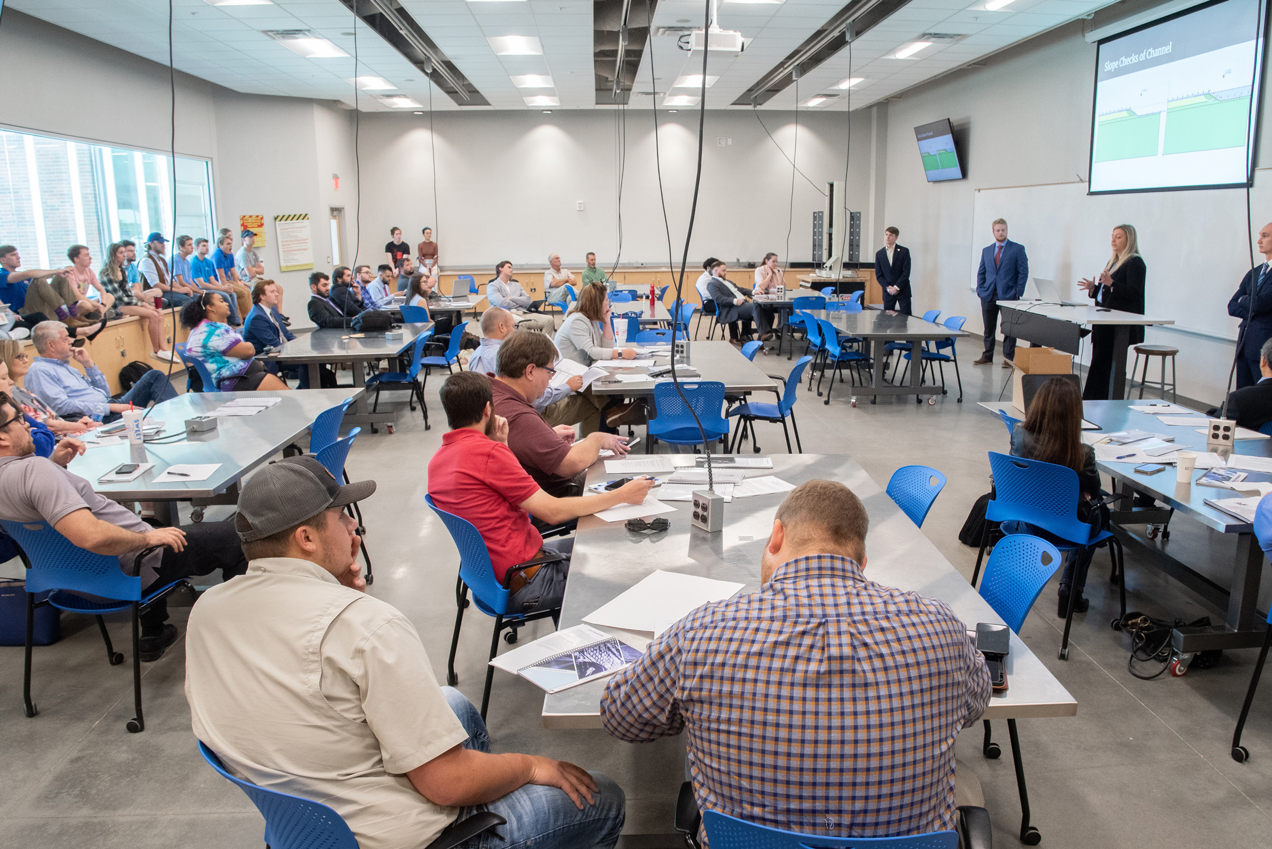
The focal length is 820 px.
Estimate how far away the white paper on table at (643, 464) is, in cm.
342.8
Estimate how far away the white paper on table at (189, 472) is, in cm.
344.7
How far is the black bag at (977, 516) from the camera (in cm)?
438.7
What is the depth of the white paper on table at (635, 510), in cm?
290.8
